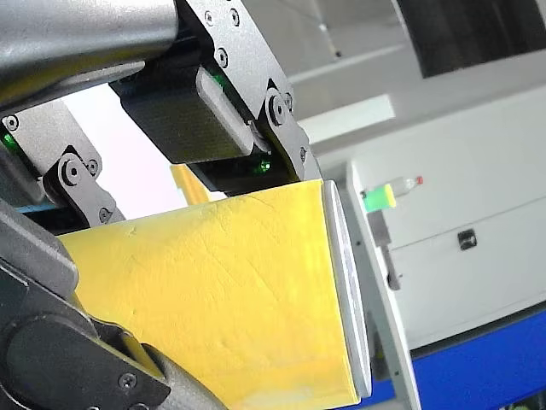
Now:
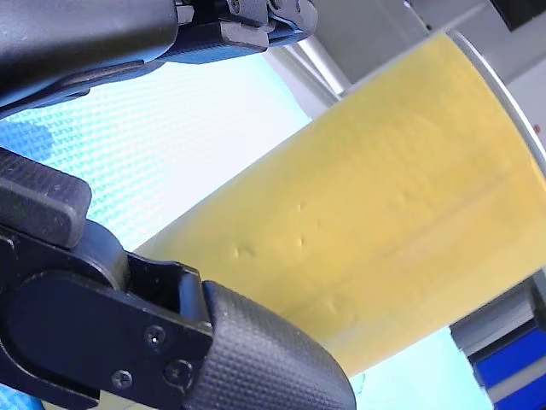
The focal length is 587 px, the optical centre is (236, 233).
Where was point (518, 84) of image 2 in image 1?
[414, 131]
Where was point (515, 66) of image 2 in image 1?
[417, 113]
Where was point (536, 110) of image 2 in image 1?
[426, 161]
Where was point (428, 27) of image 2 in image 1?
[337, 54]
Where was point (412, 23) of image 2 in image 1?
[321, 46]
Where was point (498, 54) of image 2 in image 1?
[402, 97]
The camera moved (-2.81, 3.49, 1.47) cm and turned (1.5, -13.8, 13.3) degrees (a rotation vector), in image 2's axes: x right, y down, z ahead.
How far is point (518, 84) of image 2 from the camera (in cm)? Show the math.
Match in image 1: (414, 131)
Lens distortion: too large to triangulate
Estimated depth ≈ 211.9 cm
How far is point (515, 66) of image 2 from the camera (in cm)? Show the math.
Match in image 1: (417, 113)
Lens distortion: too large to triangulate
Estimated depth ≈ 211.7 cm
